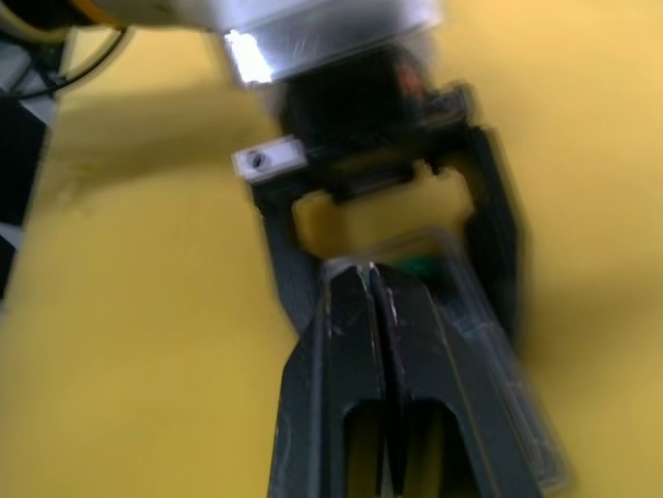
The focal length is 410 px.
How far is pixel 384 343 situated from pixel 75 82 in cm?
27.2

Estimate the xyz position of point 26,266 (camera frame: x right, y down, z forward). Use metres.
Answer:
(-0.141, 0.008, 0.186)

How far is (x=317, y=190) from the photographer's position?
14.6cm

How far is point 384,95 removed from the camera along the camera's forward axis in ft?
0.38

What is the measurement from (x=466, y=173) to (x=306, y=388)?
100mm

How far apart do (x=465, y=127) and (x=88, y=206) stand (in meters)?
0.18

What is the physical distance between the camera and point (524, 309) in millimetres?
132

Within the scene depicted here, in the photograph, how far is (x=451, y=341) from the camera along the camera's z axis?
6.7cm

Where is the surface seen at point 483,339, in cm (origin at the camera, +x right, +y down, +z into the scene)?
(4.5, 2.7, 12.1)

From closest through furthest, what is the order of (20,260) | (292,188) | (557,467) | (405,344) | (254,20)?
(405,344)
(254,20)
(557,467)
(292,188)
(20,260)

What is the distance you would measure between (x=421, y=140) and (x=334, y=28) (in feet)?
0.17

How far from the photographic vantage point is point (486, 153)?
129 mm

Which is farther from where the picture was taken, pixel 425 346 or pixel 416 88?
pixel 416 88

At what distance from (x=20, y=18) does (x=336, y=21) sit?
6.91 inches

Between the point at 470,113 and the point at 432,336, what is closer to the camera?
the point at 432,336

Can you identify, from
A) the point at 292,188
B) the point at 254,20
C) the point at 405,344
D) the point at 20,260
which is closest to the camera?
the point at 405,344

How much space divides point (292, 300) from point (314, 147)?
4.7cm

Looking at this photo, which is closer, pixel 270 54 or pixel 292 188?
pixel 270 54

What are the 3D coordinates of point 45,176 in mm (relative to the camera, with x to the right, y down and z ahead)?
(-155, -39, 219)

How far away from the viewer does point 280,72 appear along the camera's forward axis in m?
0.09

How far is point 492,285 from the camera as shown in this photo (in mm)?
127

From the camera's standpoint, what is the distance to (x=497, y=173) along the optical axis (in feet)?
0.42

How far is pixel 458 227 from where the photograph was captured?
5.93 inches
